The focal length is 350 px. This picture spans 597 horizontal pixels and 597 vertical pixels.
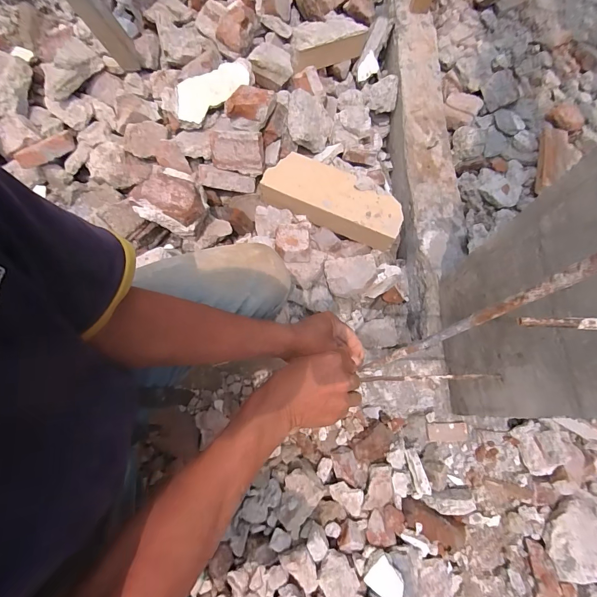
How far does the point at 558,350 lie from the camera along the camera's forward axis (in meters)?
0.417

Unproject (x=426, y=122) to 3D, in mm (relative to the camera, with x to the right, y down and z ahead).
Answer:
(341, -472, 913)

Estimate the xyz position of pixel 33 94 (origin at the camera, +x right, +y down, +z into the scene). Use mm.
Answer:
(-695, -536, 888)

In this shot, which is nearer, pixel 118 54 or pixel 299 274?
pixel 299 274

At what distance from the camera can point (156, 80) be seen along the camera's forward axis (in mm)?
928

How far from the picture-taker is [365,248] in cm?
90.0

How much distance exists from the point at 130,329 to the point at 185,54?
932mm

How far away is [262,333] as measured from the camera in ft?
1.395

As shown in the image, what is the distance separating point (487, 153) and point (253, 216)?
646 mm

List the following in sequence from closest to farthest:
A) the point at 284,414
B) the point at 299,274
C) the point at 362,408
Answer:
the point at 284,414 → the point at 362,408 → the point at 299,274

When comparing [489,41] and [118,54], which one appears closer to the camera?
[118,54]

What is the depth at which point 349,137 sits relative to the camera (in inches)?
39.35

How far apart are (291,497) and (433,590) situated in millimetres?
259

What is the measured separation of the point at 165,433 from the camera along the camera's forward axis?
65.6 cm

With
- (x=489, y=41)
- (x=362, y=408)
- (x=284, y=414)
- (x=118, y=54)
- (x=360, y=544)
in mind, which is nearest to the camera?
(x=284, y=414)

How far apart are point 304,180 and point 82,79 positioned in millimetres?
638

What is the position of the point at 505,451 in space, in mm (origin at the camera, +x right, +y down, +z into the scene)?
(383, 282, 660)

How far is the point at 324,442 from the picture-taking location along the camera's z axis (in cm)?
67.6

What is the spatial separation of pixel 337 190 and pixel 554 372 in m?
0.588

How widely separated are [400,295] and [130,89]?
0.886 meters

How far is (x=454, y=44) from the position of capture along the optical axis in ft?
3.320

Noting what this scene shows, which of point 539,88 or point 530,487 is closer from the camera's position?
point 530,487

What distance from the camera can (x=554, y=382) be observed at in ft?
1.384
